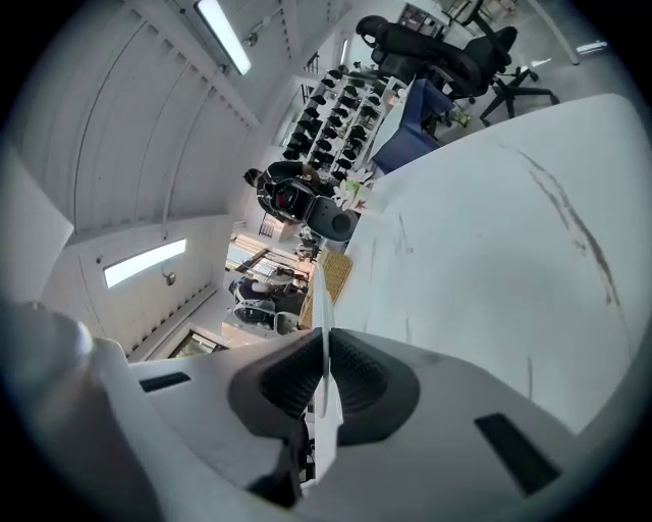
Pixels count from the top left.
<question>How do point (397, 145) and point (196, 335) compare, which is closer to the camera?</question>
<answer>point (397, 145)</answer>
<question>is point (364, 143) more distant from the lens than point (459, 176)
Return a boolean.</question>
<answer>true</answer>
<question>What distance is there between point (459, 176) and point (196, 335)? A rough figure will do.</question>
<answer>4.0 m</answer>
<question>Using depth, how far is point (397, 145) from point (364, 143)? A rough figure will do.</question>
<answer>1.7 m</answer>
